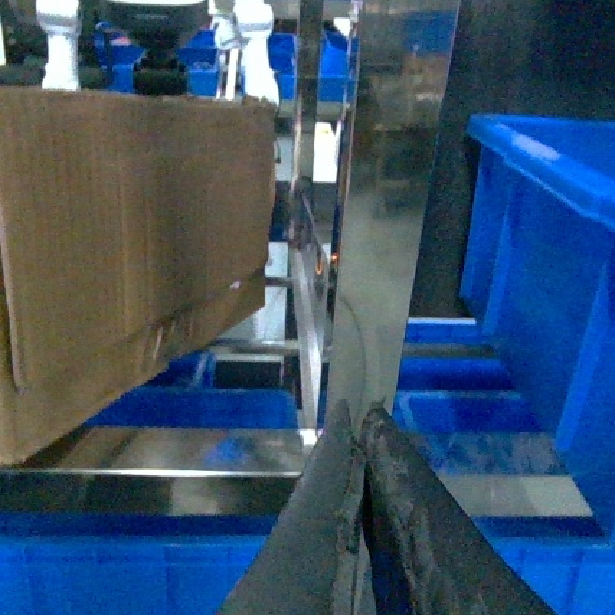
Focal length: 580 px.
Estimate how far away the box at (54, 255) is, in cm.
32.1
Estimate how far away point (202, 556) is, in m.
0.556
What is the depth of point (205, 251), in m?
0.466
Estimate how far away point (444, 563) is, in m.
0.065
